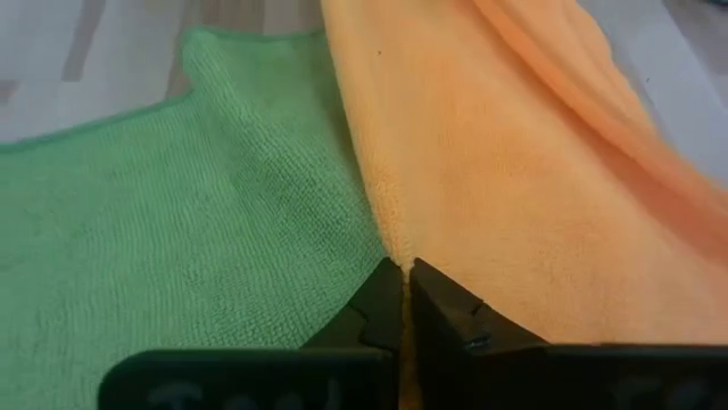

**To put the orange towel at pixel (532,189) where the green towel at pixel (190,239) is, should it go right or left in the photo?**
left

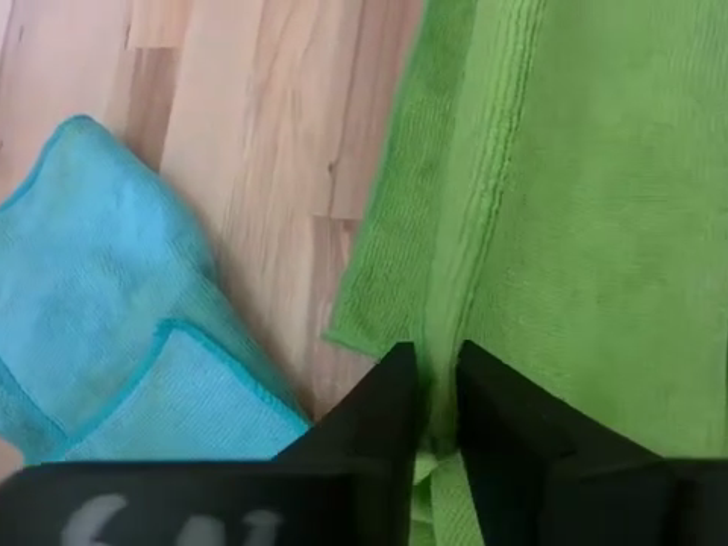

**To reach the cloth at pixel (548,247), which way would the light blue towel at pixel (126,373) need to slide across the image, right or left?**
right

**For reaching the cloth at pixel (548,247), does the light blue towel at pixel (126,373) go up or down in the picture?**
up

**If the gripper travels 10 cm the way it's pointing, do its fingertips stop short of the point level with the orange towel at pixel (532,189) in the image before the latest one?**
no

